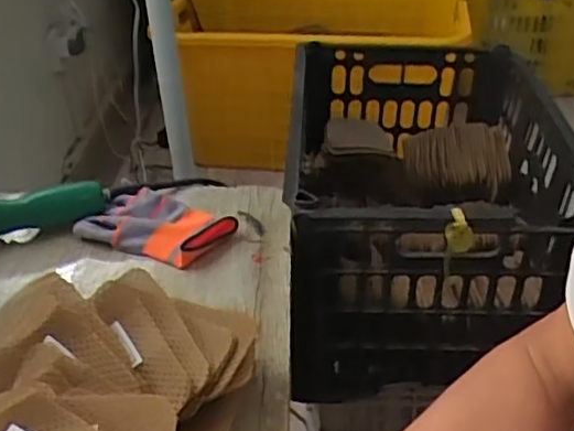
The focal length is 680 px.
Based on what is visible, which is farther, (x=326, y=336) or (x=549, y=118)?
(x=549, y=118)

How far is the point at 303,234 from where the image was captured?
2.205 ft

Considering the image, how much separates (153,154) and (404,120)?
91.0 centimetres

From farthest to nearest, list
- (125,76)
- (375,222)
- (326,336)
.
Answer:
1. (125,76)
2. (326,336)
3. (375,222)

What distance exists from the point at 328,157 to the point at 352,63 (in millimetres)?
181

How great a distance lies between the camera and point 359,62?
1.029 m

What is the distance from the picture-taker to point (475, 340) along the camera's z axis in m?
0.755

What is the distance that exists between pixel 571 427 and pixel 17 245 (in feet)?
1.884

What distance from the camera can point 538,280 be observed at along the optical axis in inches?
28.31

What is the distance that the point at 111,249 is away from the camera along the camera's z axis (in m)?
0.695

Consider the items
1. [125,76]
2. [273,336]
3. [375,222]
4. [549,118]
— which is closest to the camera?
[273,336]

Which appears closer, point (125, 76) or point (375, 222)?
point (375, 222)

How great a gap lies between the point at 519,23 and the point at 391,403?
4.732ft

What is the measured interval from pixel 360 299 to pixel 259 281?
0.143 m

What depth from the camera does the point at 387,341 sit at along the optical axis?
0.754 metres

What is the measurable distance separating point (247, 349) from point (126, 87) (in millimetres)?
1400

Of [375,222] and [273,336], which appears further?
[375,222]

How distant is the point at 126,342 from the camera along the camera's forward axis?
493 mm

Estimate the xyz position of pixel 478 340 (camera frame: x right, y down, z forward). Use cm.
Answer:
(21.3, 13.8, 75.5)

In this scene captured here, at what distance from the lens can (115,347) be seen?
1.573 feet

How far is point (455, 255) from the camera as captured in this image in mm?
692

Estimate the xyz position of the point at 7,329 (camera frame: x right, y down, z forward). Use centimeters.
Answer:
(-20.9, 8.5, 51.1)

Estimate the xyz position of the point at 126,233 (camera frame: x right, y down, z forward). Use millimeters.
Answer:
(-162, 18, 690)
